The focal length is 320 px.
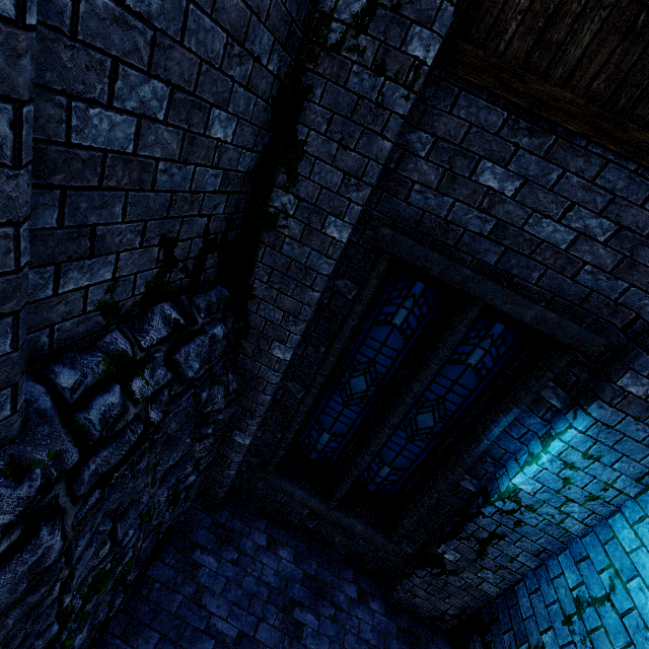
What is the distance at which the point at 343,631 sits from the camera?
4.25 metres

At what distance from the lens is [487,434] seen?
144 inches

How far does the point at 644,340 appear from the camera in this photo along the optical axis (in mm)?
2957

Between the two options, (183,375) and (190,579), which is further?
(190,579)

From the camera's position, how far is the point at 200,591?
397cm

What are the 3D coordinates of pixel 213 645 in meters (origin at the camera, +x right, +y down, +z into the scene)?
(-1.24, 3.59, 3.63)

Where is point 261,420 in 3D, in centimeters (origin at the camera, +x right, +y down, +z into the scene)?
(-85, 129, 435)

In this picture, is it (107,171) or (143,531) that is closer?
(107,171)

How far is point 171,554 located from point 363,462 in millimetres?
2720

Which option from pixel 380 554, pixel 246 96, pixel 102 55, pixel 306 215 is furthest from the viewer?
pixel 380 554

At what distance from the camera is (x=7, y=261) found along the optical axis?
3.71ft

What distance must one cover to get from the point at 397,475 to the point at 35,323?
4.54m

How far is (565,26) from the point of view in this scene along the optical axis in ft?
7.89

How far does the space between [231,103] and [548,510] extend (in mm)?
4976

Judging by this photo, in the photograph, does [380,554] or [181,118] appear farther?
[380,554]

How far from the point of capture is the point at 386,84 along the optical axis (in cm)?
257

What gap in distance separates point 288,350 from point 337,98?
2.43 m

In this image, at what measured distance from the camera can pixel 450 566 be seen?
4.25 meters

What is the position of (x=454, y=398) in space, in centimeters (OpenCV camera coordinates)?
(164, 93, 409)

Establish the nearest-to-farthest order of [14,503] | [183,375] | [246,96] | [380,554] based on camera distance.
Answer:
[14,503] → [246,96] → [183,375] → [380,554]

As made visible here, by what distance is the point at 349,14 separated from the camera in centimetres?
247

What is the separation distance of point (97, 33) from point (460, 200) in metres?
2.74

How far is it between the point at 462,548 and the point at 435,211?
4075 mm
